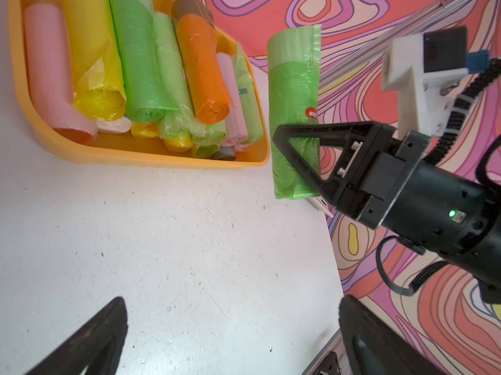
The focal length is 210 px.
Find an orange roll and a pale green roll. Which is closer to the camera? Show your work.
Orange roll: pixel (196, 35), depth ≈ 26.1 cm
Pale green roll: pixel (239, 60), depth ≈ 37.8 cm
Comparison: 26.1 < 37.8
Closer to the camera: orange roll
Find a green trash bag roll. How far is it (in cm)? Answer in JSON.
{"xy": [294, 47], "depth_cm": 19.4}
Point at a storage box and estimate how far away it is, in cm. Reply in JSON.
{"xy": [137, 153], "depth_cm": 22.4}
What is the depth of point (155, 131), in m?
0.30
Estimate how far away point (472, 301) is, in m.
0.50
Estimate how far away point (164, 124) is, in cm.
25.6
